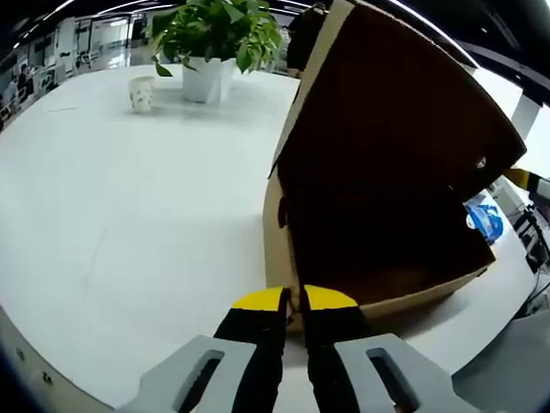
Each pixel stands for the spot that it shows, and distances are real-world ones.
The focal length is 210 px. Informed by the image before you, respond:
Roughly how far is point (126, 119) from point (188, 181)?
299 millimetres

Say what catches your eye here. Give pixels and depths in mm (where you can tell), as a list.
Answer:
- white table (119, 216): 218 mm
- paper cup (141, 94): 371 mm
- potted plant (214, 32): 316 mm
- brown cardboard shoe box (418, 301)

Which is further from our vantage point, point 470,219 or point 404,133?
point 470,219

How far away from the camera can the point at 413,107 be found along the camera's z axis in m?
0.149

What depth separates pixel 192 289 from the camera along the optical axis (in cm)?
18.6

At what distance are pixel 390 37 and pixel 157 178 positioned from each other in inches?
12.84

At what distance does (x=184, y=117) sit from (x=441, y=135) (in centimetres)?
47.8

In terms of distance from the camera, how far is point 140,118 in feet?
1.279

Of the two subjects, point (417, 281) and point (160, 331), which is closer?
point (160, 331)

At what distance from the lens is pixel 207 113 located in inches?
17.74

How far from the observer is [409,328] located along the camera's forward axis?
0.597ft

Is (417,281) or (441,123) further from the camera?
(417,281)

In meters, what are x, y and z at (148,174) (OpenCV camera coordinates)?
(-0.195, -0.045, 0.278)

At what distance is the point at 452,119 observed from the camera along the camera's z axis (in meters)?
0.145

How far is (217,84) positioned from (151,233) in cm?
41.5

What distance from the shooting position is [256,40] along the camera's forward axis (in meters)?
0.406

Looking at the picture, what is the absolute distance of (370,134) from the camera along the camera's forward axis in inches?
7.02

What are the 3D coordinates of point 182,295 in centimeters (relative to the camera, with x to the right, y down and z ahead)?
(-9.2, 8.7, 17.9)
